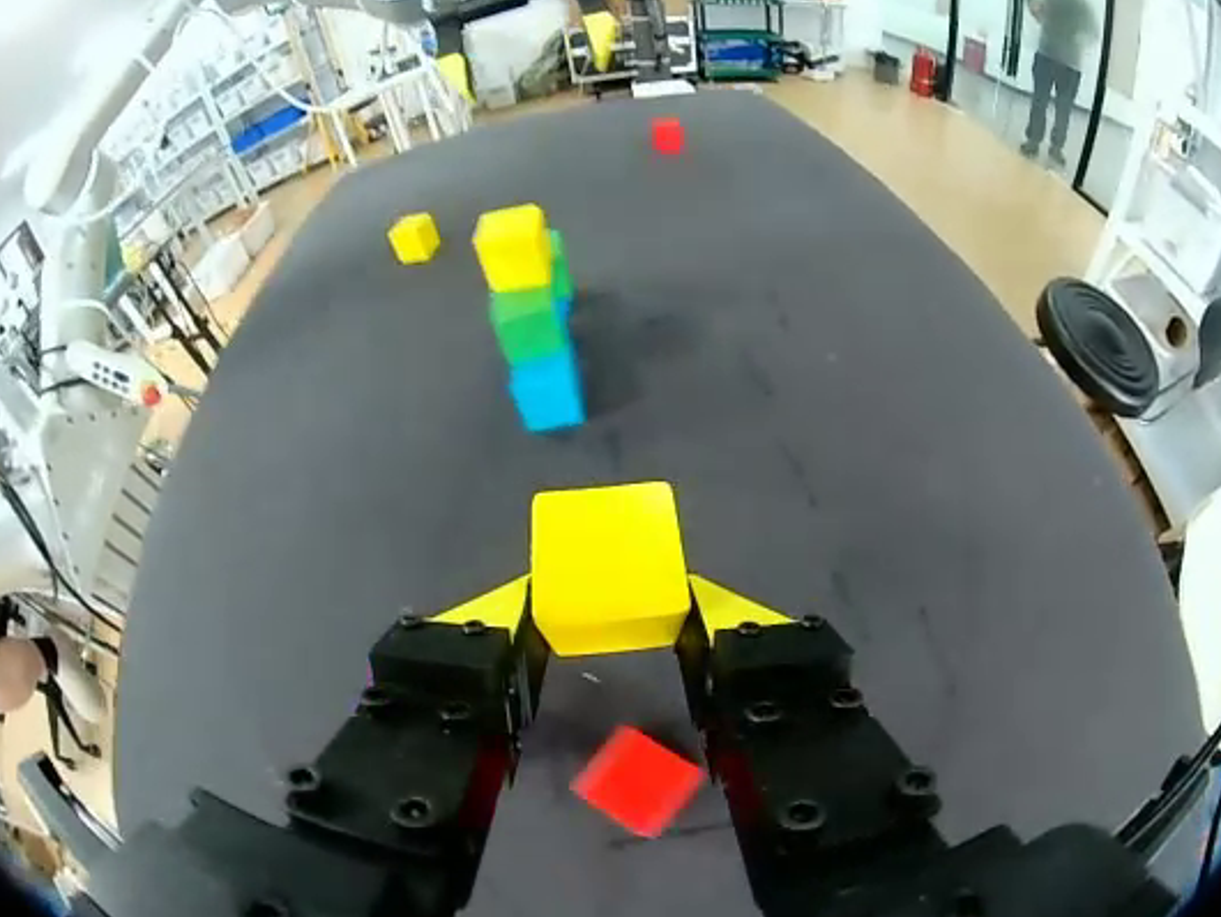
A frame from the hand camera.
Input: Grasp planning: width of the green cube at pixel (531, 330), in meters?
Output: 0.032
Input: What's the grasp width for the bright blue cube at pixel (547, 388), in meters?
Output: 0.034
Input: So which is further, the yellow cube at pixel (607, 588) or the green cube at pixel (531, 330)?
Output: green cube
